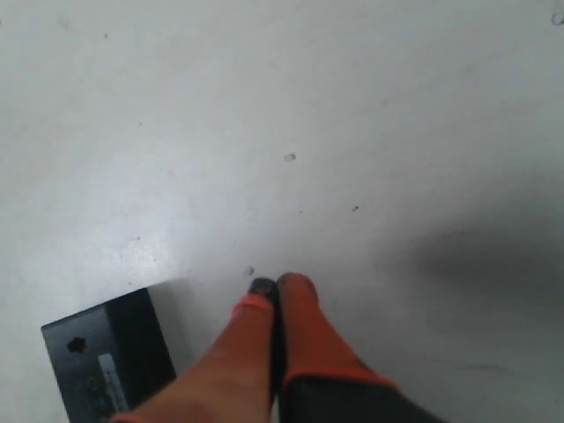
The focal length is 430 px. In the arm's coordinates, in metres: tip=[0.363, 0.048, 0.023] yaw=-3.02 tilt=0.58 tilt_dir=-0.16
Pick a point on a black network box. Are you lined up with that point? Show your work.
Black network box: at (108, 352)
Going straight down, the gripper lands at: (338, 264)
Offset right in the picture ≈ -0.089 m
Offset up in the picture ≈ -0.050 m
Picture right, in the arm's axes = (cos(yaw), sin(yaw)) = (cos(-3.02), sin(-3.02)) = (-0.993, -0.121)
Picture up, in the arm's axes = (-sin(yaw), cos(yaw)) = (0.121, -0.993)
Move = offset right × picture right + offset up × picture up = -0.089 × (-0.993, -0.121) + (-0.050) × (0.121, -0.993) = (0.082, 0.060) m
Target = tip + move = (0.363, 0.048) + (0.082, 0.060) = (0.445, 0.108) m
Distance to move = √(0.082² + 0.060²) = 0.102 m
Lined up (within 0.02 m)? 0.102 ≥ 0.02, so no
